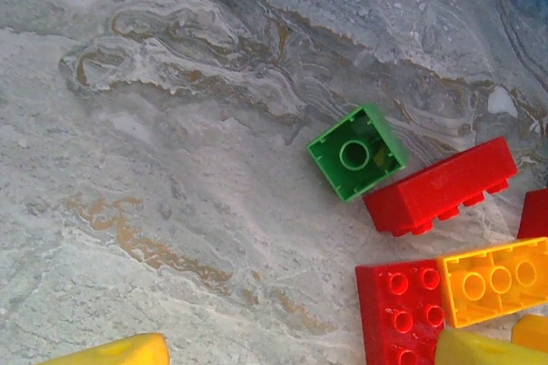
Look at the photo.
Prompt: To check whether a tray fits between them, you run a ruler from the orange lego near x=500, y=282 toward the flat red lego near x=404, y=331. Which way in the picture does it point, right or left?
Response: left

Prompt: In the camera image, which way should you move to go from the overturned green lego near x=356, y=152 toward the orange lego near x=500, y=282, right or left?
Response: right

